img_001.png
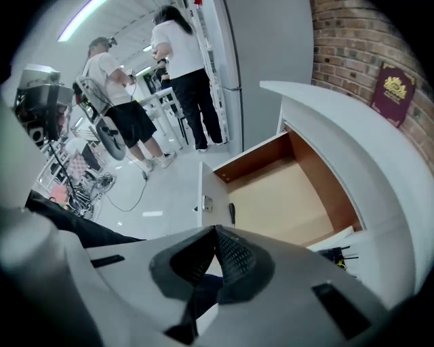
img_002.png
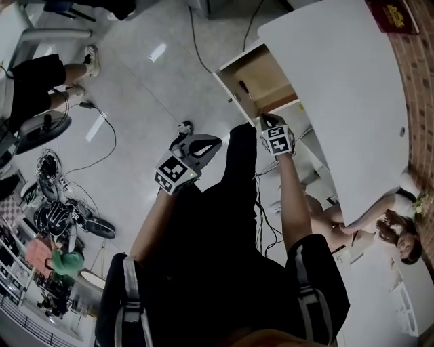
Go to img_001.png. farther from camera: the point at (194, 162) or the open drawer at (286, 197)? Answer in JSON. {"answer": "point at (194, 162)"}
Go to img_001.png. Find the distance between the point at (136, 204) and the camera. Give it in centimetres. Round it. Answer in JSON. {"answer_cm": 97}
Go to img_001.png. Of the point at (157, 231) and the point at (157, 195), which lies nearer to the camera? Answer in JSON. {"answer": "point at (157, 231)"}
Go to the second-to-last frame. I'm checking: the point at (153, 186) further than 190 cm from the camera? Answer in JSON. {"answer": false}
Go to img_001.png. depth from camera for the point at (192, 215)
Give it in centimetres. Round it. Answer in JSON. {"answer_cm": 81}
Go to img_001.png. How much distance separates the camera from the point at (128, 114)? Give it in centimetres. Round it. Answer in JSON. {"answer_cm": 68}
